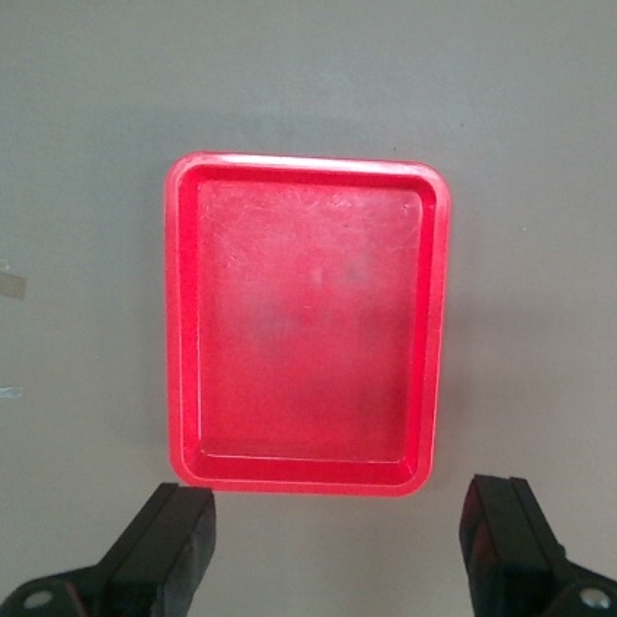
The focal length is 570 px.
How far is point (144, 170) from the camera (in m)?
0.545
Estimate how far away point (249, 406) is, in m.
0.588
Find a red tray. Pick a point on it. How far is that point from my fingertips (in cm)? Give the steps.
Where the fingertips would meet: at (341, 518), depth ≈ 16.4 cm
Red tray: at (308, 261), depth ≈ 56.4 cm
Ahead = object depth − fingertip depth = 56.4 − 16.4 = 40.0 cm
Right of the fingertips ≈ -5.9 cm
Down from the fingertips ≈ -10.9 cm
Distance = √(ahead² + right² + down²) = √(40.0² + (-5.9)² + (-10.9)²) = 41.9 cm
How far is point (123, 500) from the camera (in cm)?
60.6
